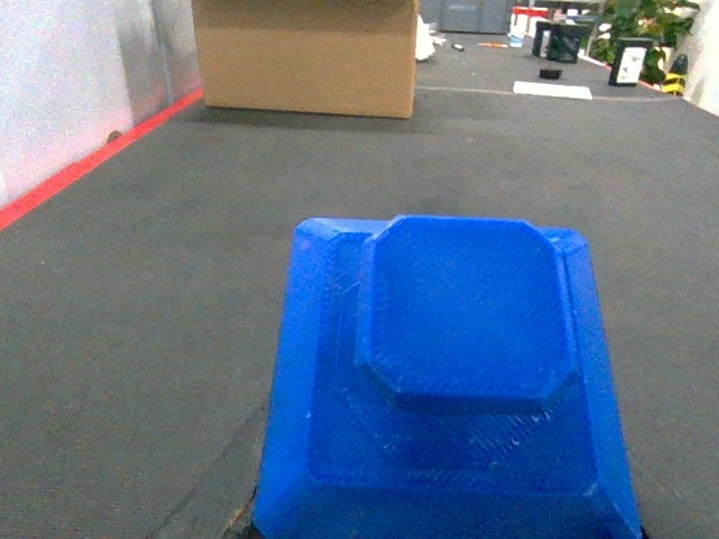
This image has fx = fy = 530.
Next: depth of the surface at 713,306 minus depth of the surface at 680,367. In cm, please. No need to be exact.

Roughly 9cm.

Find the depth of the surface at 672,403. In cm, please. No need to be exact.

Roughly 41cm.

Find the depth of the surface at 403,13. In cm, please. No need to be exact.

Roughly 105cm.

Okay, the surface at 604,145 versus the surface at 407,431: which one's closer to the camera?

The surface at 407,431.

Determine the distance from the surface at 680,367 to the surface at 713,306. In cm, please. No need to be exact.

Roughly 13cm.

